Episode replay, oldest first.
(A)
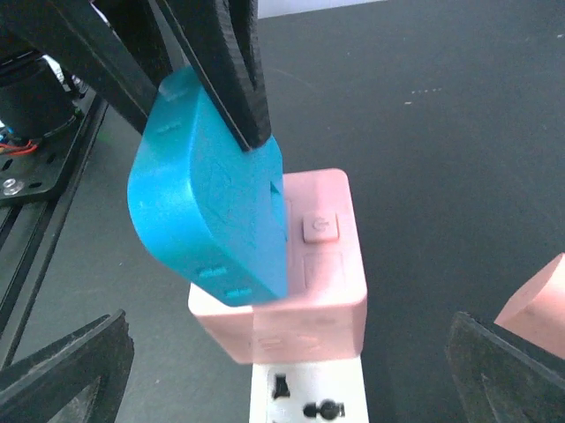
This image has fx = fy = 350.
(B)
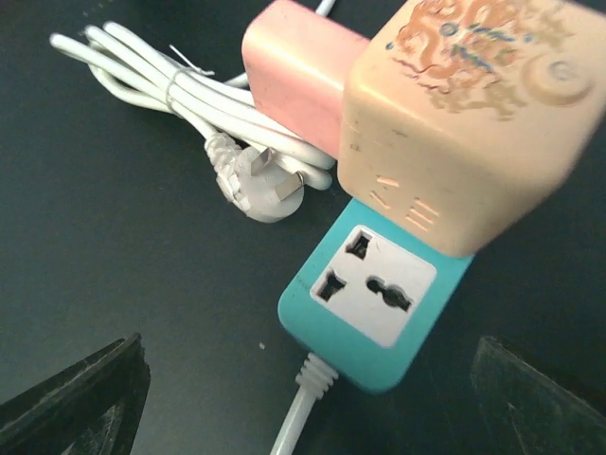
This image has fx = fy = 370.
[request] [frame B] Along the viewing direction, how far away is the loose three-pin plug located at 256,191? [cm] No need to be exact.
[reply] 16 centimetres
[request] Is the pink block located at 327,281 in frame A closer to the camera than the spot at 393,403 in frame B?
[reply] Yes
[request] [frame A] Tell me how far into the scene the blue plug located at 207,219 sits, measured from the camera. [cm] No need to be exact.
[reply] 7 centimetres
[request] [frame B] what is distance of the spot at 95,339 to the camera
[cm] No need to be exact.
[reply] 17 centimetres
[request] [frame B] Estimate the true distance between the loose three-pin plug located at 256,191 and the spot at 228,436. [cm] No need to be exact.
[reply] 10 centimetres
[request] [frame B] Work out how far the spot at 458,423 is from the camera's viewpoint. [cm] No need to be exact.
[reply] 13 centimetres
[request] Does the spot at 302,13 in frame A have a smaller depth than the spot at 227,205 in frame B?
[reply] No
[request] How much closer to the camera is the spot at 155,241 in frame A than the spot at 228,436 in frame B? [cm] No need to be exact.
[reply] 7 centimetres
